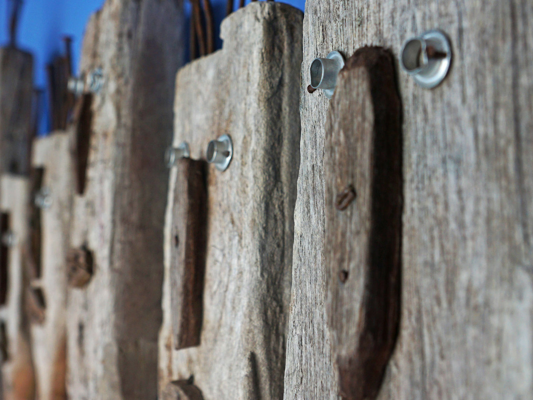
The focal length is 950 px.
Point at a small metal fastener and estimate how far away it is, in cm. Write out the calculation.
Location: (426, 57)
Edge pixels: (420, 85), (433, 30)
Apparent span = √((433 - 420)² + (85 - 30)²) = 57 px
Actual span ≈ 2.2 cm
Distance = focal length · actual span / apparent span = 950 · 2.2 / 57 = 36.7 cm
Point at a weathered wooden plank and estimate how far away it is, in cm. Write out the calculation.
Location: (188, 251)
Edge pixels: (185, 346), (191, 158)
Apparent span = √((191 - 185)² + (346 - 158)²) = 188 px
Actual span ≈ 10.1 cm
Distance = focal length · actual span / apparent span = 950 · 10.1 / 188 = 51.0 cm
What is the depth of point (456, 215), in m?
0.36
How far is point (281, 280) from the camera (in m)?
0.47
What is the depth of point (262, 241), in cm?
46.7
